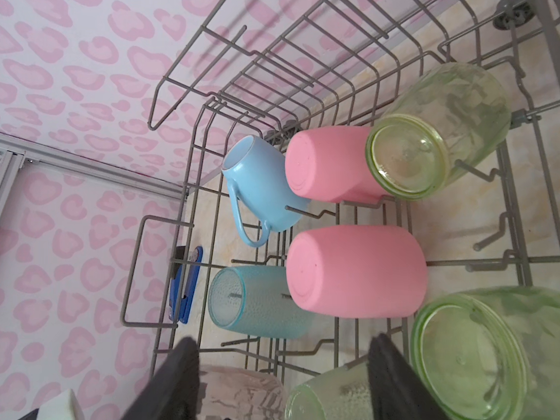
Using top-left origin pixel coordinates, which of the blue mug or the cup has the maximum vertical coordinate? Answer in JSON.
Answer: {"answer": "the cup"}
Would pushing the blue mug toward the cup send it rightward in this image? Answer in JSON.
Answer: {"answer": "yes"}
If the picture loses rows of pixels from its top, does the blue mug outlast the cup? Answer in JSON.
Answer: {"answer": "no"}
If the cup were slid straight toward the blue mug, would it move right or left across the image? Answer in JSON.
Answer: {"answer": "left"}
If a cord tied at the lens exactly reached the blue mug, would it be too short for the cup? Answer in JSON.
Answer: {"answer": "no"}
